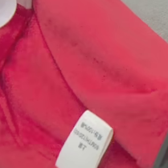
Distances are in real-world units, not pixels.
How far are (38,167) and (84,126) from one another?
0.120 feet

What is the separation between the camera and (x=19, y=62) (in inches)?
8.72

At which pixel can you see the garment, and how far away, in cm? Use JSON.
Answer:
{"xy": [107, 42], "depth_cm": 16.7}

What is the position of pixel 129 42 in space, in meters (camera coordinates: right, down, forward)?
(0.025, -0.024, 0.166)

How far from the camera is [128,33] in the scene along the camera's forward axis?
0.571 feet

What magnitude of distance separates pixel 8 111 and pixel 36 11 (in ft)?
0.25

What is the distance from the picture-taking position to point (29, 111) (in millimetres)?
190

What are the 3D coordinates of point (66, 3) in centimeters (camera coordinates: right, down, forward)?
(-1.1, -5.4, 20.4)

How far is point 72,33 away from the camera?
188mm

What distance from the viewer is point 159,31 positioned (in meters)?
0.29

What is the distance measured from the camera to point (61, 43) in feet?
0.64

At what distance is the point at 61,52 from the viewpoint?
19.3cm

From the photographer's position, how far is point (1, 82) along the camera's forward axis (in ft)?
0.71
